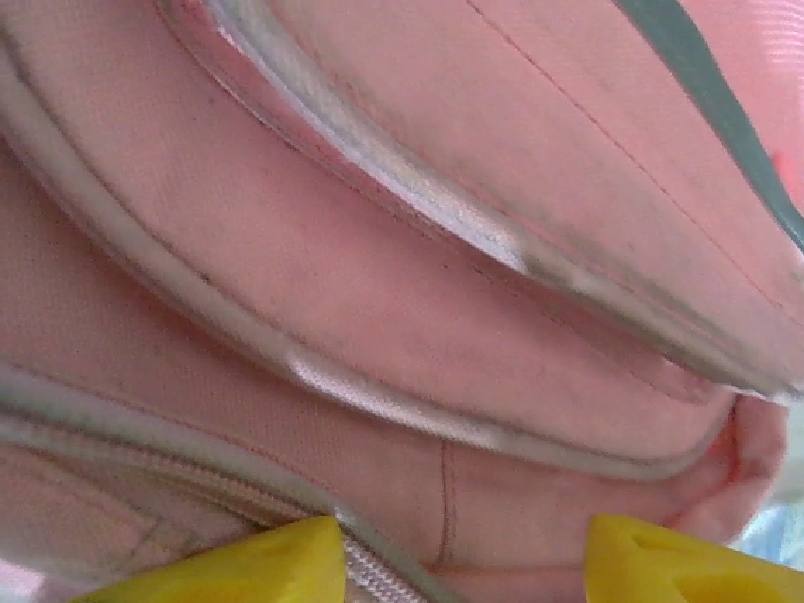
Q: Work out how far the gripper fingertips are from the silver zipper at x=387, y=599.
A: Roughly 1.6 centimeters.
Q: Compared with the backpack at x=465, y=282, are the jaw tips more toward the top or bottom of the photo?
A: The jaw tips are closer to the bottom edge than the backpack at x=465, y=282.
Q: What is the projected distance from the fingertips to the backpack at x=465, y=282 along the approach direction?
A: 3.5 centimeters more.
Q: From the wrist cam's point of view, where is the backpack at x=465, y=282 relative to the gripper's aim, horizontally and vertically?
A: You'd go 0.1 centimeters to the right and 3.3 centimeters up.
